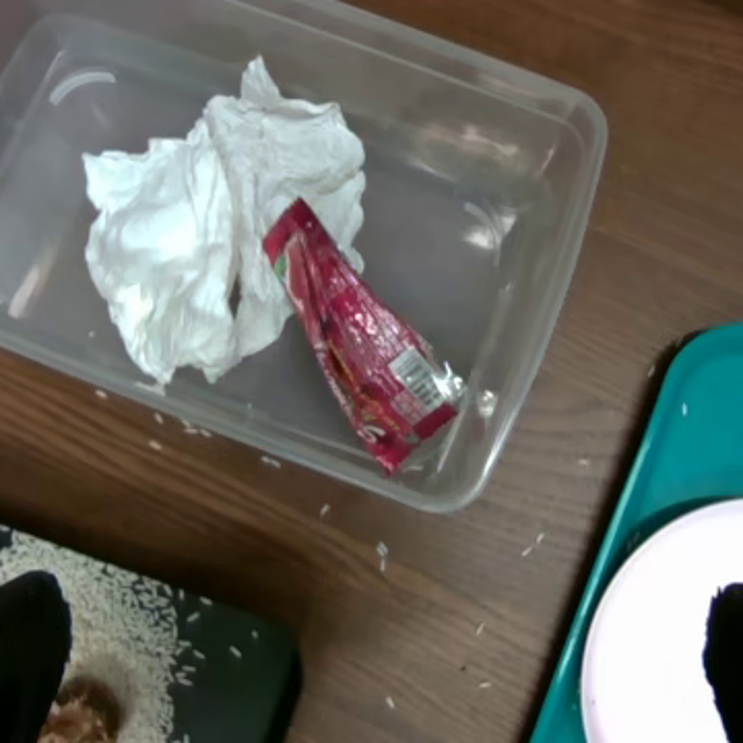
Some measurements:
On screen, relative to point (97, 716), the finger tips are higher.
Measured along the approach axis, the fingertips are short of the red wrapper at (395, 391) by 23.4 cm.
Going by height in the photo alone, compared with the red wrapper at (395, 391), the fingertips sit lower.
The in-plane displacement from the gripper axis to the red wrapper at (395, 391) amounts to 0.2 cm to the right and 8.7 cm down.
